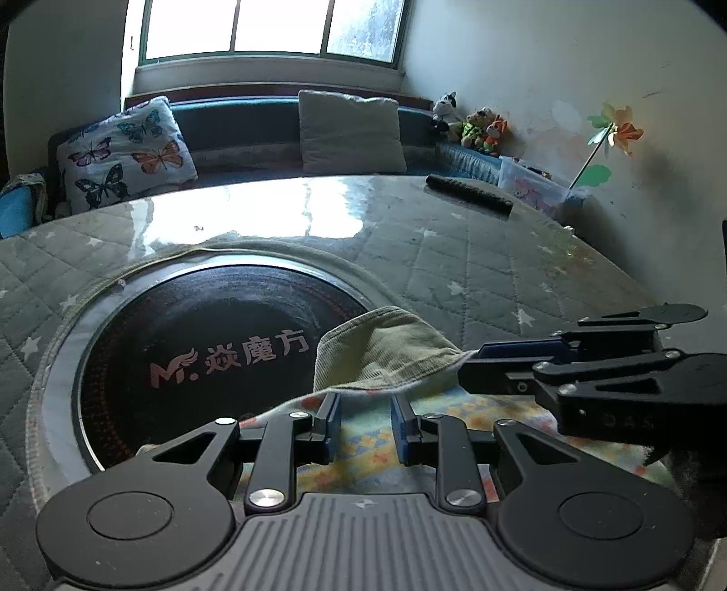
Judging from the image, how far is the dark roll at (x=470, y=193) from the round table at (x=477, y=272)?
10.8 inches

Compare the depth of the black round cooker plate at (x=204, y=328) and the round table at (x=477, y=272). Which is farther?
The round table

How far back from the lens is the surface at (x=441, y=279)?
12.7 inches

What's the range from the camera to the dark roll at (x=470, y=193)?
21.7 inches

The surface at (x=566, y=195) is less than 30 inches from camera, true? Answer yes or no.
No

